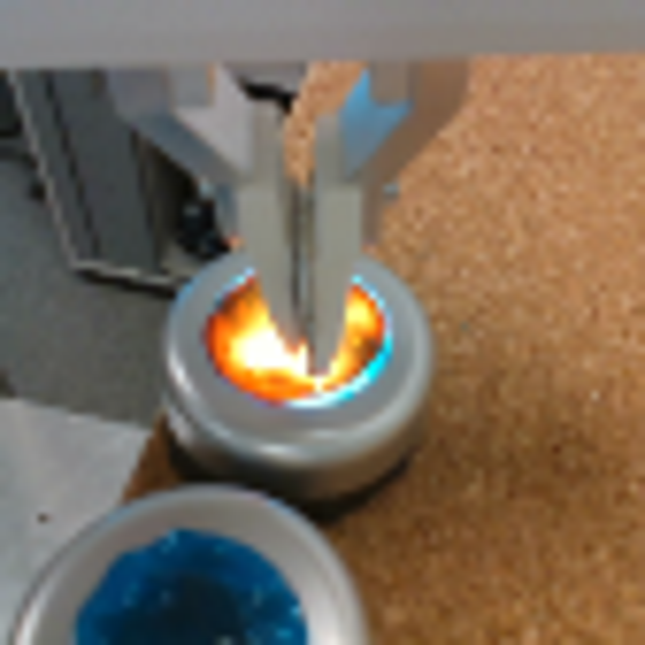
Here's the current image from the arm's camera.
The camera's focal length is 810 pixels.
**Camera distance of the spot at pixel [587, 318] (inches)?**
The depth is 9.8 in.

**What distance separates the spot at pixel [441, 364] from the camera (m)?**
It's roughly 0.237 m from the lens.

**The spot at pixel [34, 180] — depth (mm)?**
2145 mm, roughly.

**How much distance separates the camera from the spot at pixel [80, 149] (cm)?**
Its depth is about 170.0 cm.

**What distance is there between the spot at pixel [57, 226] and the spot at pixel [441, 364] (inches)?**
My estimate is 79.4 in.

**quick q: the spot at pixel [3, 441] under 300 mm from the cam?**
Nope

